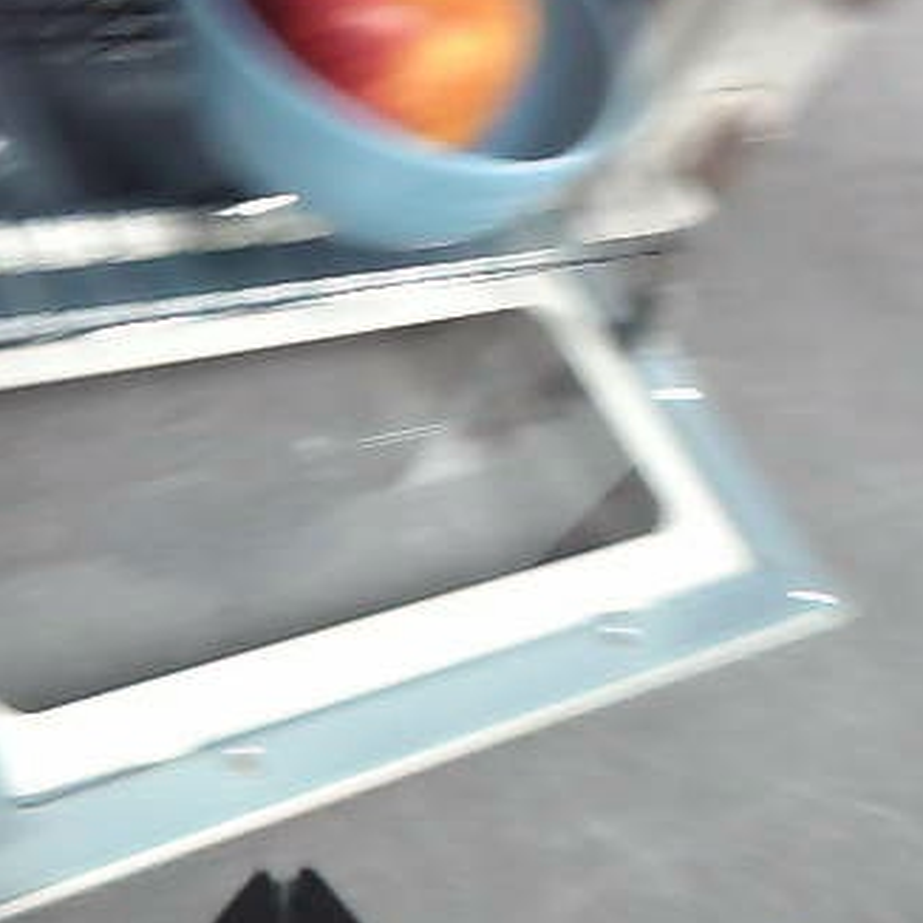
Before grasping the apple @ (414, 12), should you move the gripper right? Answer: yes
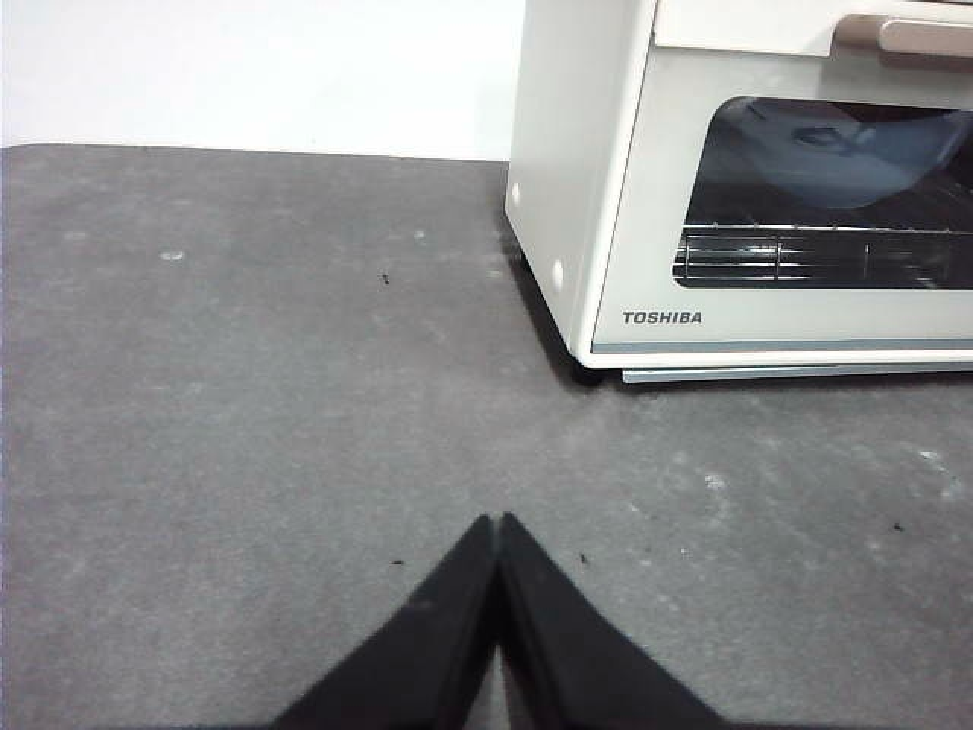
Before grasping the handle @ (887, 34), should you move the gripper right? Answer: yes
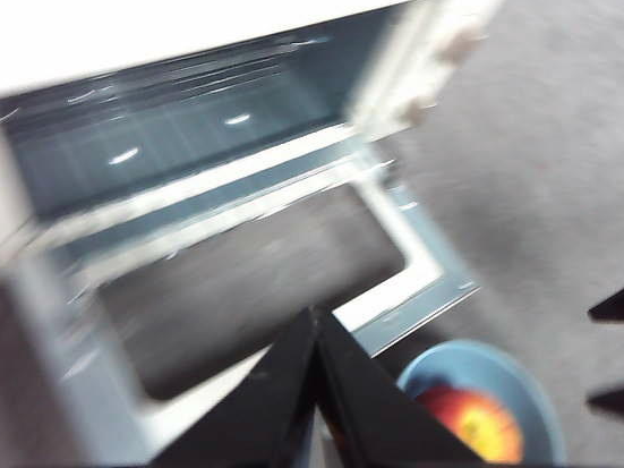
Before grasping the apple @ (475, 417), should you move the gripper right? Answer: yes
